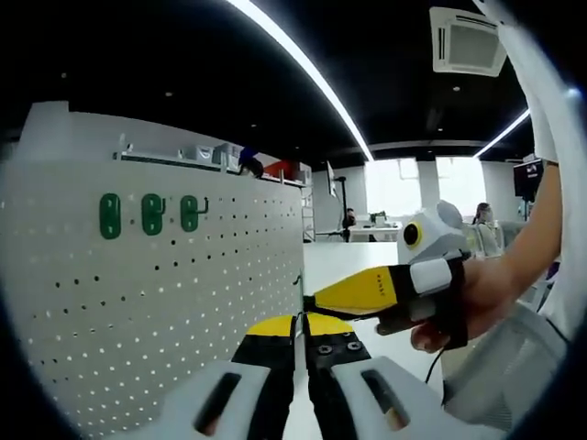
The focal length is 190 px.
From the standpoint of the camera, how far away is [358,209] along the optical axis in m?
5.62

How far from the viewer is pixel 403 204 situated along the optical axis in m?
4.96

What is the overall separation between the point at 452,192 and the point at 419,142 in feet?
5.63

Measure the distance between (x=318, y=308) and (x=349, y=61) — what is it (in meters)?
2.89

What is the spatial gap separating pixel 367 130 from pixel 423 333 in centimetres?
464.2

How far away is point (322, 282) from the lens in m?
0.84

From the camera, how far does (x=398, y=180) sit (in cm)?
501.2

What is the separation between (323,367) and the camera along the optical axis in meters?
0.06

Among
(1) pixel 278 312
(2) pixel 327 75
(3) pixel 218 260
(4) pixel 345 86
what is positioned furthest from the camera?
(4) pixel 345 86

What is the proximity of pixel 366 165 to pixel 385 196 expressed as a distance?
1124 millimetres

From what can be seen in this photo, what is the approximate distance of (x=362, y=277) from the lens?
0.11m

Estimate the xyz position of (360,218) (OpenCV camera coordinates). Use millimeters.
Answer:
(1413, -118, 4069)

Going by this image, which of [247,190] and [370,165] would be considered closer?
[247,190]

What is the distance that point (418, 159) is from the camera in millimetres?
4613

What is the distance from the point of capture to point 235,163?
290.5cm

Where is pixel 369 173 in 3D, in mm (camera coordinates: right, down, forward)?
(2212, -1521, 5447)

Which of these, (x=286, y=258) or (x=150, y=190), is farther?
(x=286, y=258)
